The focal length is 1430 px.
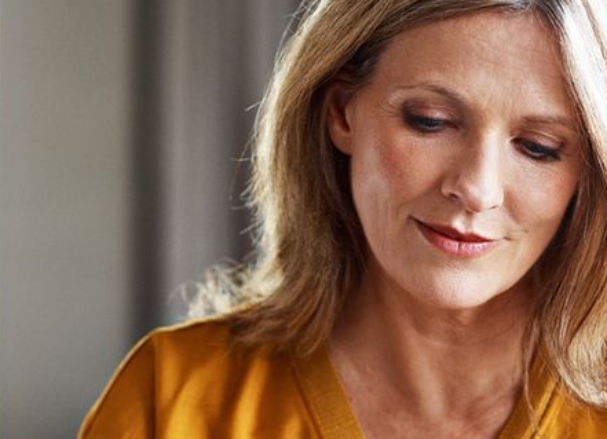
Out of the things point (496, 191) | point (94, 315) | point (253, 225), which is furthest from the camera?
point (94, 315)

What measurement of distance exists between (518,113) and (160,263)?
400cm

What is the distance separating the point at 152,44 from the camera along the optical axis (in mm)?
5214

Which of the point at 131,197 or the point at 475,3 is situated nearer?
the point at 475,3

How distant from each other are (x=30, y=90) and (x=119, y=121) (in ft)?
1.11

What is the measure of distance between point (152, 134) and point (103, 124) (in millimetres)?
187

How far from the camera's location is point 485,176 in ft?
3.95

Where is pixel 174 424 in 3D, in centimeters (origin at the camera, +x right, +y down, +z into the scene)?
(-12, 19, 130)

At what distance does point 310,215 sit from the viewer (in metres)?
1.42

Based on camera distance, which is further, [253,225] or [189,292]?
[189,292]

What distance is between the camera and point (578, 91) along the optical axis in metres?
1.22

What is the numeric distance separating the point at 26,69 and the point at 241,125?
32.2 inches

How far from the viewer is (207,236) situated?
5140 millimetres

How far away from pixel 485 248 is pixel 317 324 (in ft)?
0.68

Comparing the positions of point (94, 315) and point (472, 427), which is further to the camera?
point (94, 315)

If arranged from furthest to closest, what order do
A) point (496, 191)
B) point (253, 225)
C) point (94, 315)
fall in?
point (94, 315) > point (253, 225) > point (496, 191)

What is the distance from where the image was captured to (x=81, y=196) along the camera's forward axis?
5226mm

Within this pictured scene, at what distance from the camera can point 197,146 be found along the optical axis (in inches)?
202

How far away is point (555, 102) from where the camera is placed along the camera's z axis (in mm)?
1225

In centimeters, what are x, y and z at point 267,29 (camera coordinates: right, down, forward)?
(-13, -67, 509)

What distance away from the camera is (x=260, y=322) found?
139 cm

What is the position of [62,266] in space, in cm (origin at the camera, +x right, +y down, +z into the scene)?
(-88, 17, 521)

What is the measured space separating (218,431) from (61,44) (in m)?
4.09
